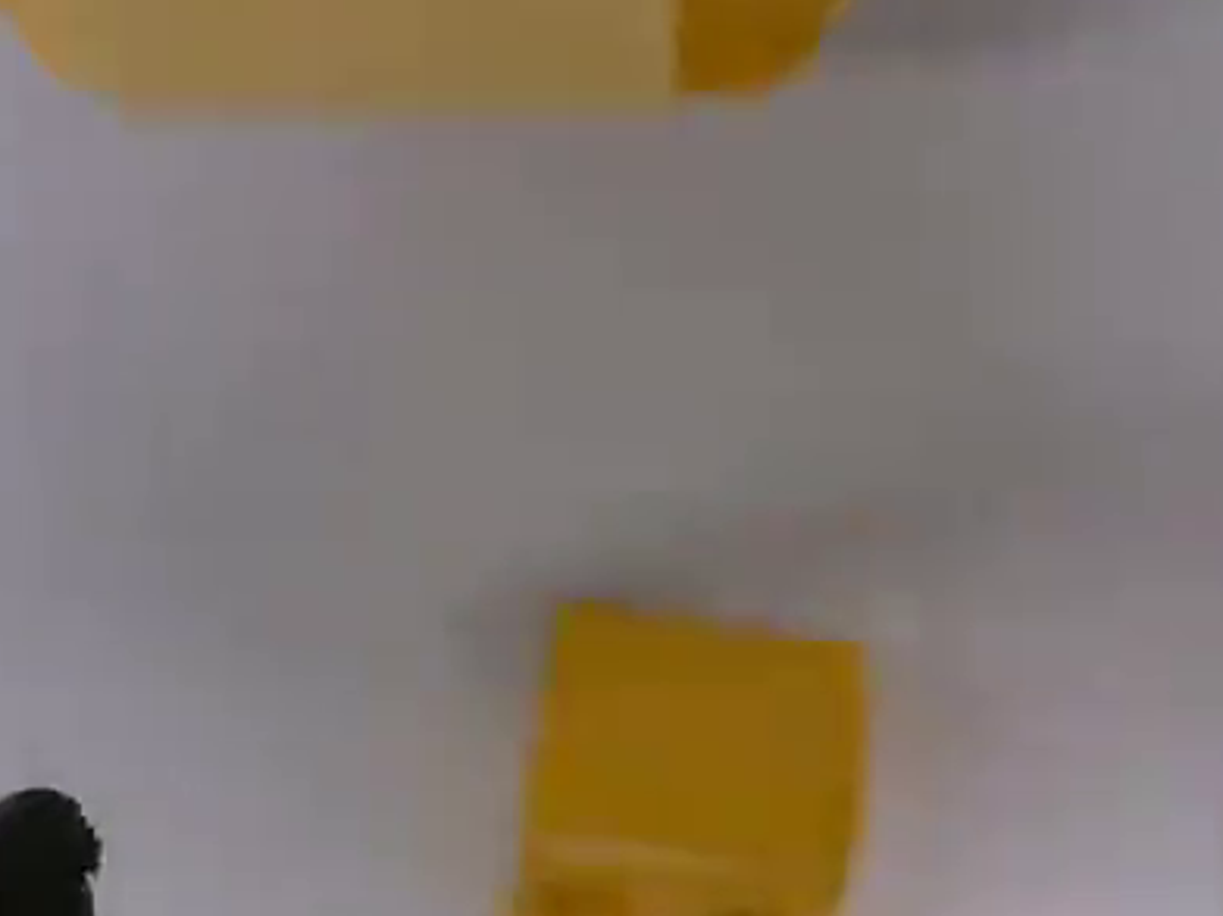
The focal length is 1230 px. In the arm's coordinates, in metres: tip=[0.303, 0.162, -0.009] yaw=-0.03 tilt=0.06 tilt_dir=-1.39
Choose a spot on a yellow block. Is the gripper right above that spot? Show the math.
Yellow block: at (686, 811)
Going straight down, the gripper lands at: (678, 674)
Offset right in the picture: about 0.000 m
Offset up in the picture: about -0.008 m
Picture right, in the arm's axes = (cos(yaw), sin(yaw)) = (cos(-0.03), sin(-0.03)) = (1.000, -0.030)
Picture up, in the arm's axes = (-sin(yaw), cos(yaw)) = (0.030, 1.000)
Move = offset right * picture right + offset up * picture up = 0.000 * (1.000, -0.030) + (-0.008) * (0.030, 1.000) = (0.000, -0.008) m
New position = tip + move = (0.303, 0.162) + (0.000, -0.008) = (0.303, 0.154) m
Distance to move = sqrt(0.000^2 + (-0.008)^2) = 0.008 m
Lined up (within 0.02 m)? 0.008 < 0.02, so yes
